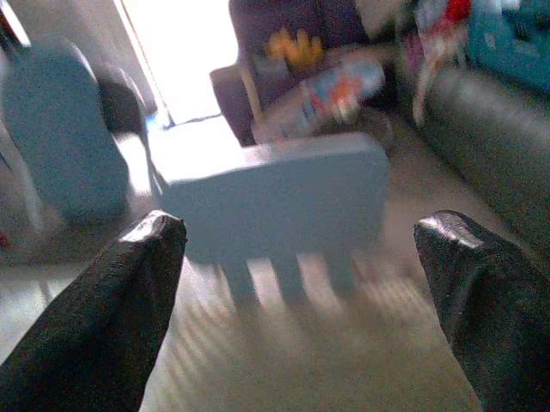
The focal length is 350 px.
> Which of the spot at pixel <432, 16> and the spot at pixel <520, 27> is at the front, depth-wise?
spot at pixel <520, 27>
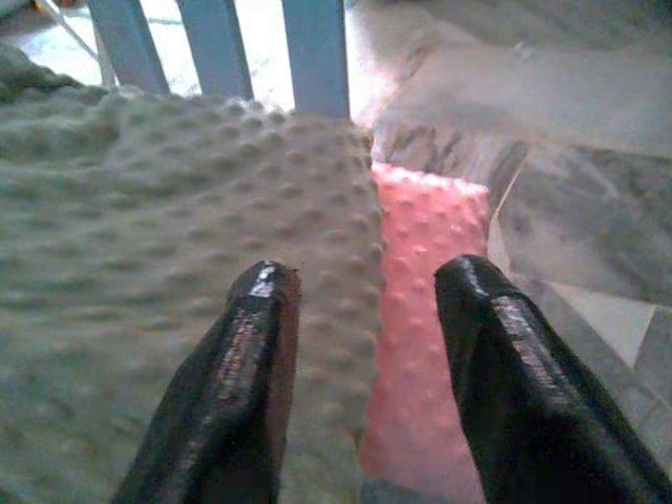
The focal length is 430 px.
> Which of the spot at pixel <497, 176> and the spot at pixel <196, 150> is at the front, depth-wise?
spot at pixel <196, 150>
